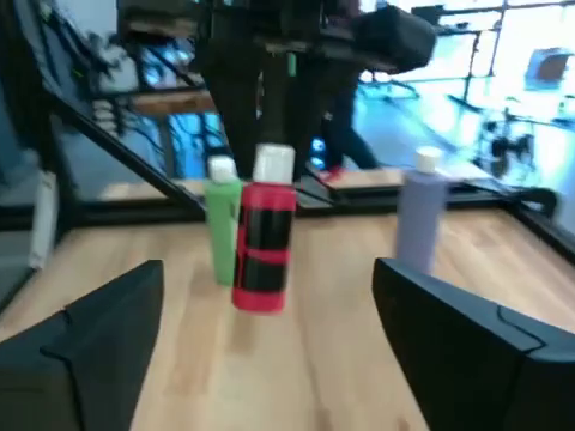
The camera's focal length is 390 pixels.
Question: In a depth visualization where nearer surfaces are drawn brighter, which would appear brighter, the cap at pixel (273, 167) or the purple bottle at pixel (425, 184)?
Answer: the cap

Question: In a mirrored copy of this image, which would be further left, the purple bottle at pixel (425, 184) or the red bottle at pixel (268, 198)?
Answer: the purple bottle

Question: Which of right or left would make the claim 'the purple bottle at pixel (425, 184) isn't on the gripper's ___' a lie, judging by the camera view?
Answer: right

